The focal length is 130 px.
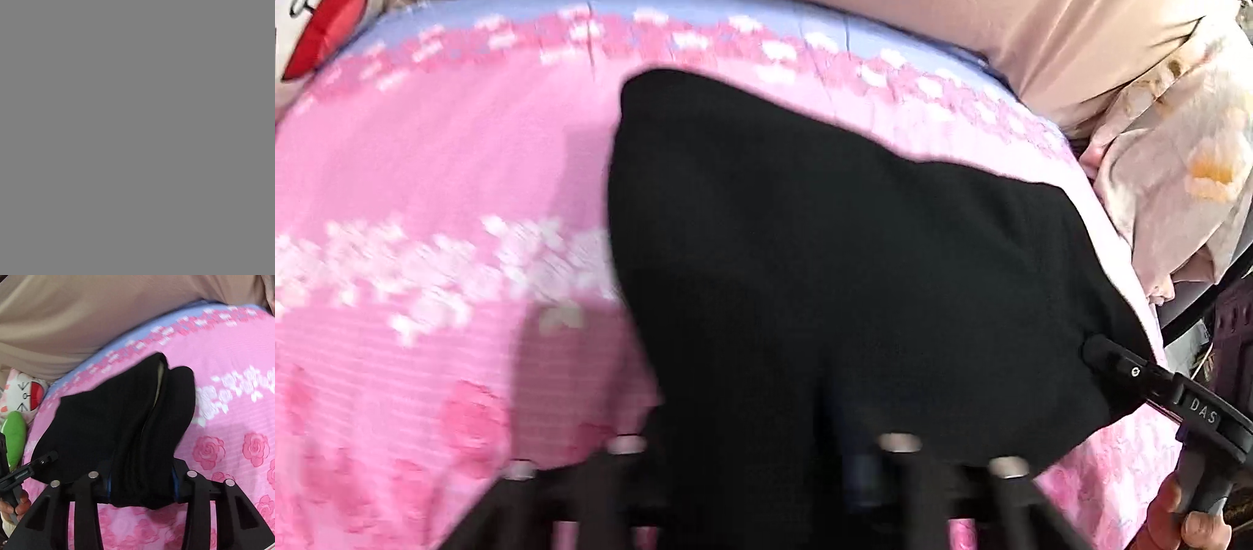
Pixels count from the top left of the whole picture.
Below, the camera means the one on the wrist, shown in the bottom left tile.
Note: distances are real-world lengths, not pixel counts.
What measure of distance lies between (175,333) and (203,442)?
11.50 inches

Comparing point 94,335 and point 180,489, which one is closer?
point 180,489

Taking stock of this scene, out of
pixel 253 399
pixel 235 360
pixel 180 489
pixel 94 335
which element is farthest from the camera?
pixel 94 335

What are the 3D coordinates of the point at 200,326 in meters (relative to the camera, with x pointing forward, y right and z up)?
(0.254, 0.160, 0.221)

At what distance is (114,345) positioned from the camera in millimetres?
460

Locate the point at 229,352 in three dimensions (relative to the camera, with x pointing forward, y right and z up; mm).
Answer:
(173, 161, 108)

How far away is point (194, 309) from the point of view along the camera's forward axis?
30.9cm

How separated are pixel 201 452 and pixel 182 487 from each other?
7.3cm

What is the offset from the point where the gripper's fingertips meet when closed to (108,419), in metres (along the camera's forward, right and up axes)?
(0.073, -0.049, 0.029)

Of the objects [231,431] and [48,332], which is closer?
[231,431]

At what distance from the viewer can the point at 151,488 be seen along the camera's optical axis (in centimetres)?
8.4

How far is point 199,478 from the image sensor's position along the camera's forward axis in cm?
7.1

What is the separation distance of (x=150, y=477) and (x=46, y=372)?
698 mm

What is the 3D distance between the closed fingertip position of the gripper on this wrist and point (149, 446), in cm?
1.8

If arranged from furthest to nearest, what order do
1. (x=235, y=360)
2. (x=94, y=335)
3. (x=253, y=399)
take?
(x=94, y=335)
(x=235, y=360)
(x=253, y=399)

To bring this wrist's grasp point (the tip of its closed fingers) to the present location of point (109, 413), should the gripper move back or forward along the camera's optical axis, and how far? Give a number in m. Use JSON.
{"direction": "forward", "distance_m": 0.077}

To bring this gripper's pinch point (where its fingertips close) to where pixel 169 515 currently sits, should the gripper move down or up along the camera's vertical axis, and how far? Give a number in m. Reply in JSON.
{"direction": "down", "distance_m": 0.069}

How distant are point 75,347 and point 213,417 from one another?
56.0 centimetres

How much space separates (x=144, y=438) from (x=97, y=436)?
0.355ft

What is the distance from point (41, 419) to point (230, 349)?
0.753 meters

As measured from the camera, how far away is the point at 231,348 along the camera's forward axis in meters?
0.173

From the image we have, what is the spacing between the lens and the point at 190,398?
14.9 centimetres

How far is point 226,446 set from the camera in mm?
115

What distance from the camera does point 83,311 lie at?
0.326m

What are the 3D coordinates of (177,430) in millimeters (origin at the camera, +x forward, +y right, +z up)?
(131, 42, -19)

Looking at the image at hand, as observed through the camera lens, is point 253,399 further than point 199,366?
No

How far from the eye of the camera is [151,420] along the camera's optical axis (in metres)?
0.133
